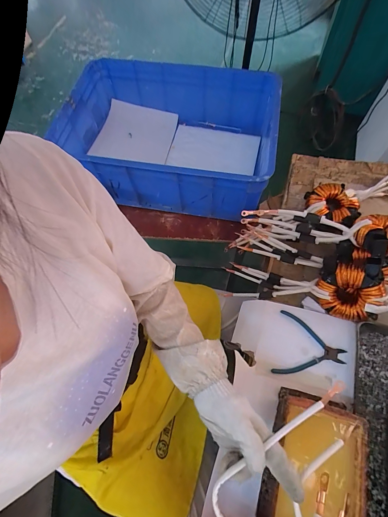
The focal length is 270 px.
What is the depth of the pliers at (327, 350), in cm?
54.5
